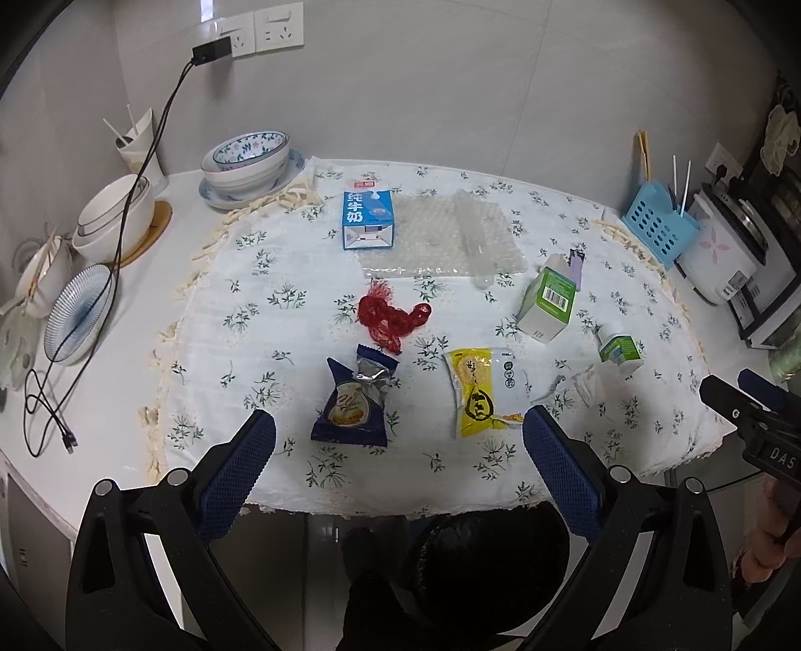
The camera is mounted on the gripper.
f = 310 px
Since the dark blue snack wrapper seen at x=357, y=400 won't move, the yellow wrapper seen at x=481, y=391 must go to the left in the image to meet it.
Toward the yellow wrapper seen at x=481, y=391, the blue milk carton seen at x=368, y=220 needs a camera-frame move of 0.12 m to the right, 0.19 m down and 0.06 m back.
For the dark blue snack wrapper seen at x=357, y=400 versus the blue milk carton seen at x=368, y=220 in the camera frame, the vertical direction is down.
